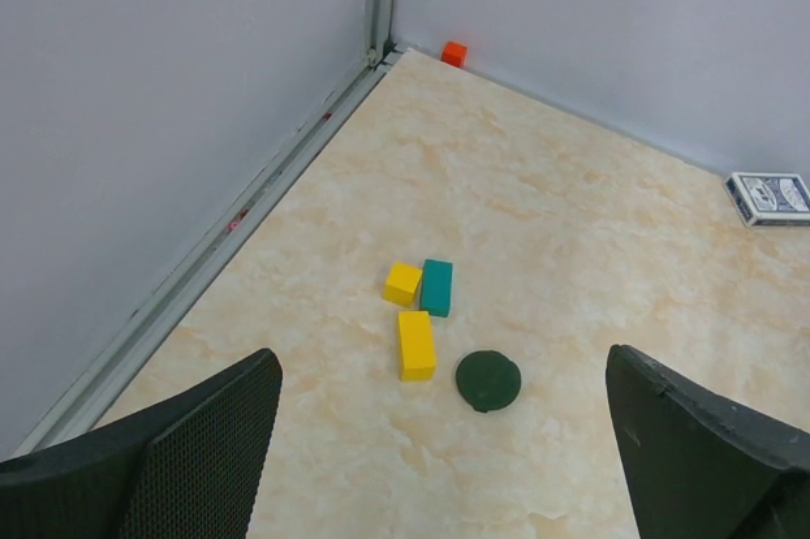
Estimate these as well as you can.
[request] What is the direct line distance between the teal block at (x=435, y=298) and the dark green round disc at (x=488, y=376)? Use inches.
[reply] Estimated: 3 in.
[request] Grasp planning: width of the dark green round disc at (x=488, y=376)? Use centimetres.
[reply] Roughly 5 cm.
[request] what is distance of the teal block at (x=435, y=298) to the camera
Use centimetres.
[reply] I'd estimate 48 cm.
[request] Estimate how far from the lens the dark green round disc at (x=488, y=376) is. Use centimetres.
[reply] The camera is 45 cm from the dark green round disc at (x=488, y=376).
